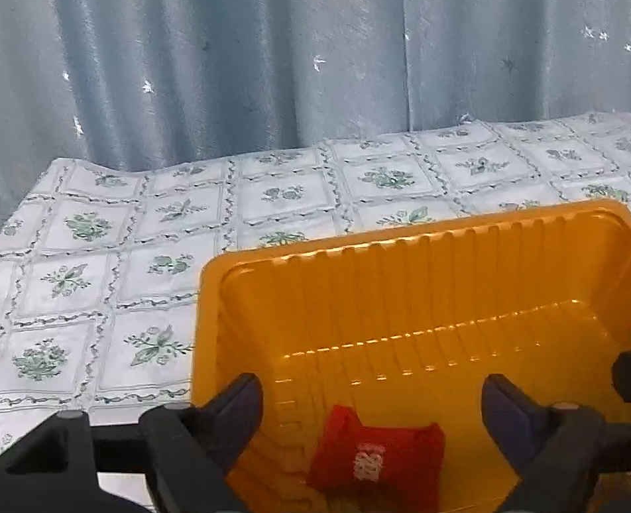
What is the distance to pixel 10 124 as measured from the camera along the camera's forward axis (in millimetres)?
515

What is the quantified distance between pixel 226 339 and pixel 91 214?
0.305 metres

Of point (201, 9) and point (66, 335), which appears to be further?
point (201, 9)

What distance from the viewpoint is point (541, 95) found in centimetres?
58.9

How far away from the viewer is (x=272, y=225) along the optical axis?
1.401 feet

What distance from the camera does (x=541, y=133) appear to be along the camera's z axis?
0.525m

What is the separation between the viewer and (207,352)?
231 millimetres

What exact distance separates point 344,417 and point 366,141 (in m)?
0.369

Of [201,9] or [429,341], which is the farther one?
[201,9]

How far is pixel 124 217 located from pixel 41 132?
0.190 meters

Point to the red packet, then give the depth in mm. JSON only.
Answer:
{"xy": [377, 463], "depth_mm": 213}

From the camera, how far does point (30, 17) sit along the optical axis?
1.447 ft

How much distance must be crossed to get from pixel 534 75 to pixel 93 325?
59.2 cm

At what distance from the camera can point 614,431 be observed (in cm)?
8.1

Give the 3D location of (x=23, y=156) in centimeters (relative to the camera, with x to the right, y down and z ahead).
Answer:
(-37.5, -12.5, 54.3)

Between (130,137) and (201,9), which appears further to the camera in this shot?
(130,137)

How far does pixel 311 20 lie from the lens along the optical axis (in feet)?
1.587

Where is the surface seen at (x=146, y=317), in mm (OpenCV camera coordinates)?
(-124, 44, 348)
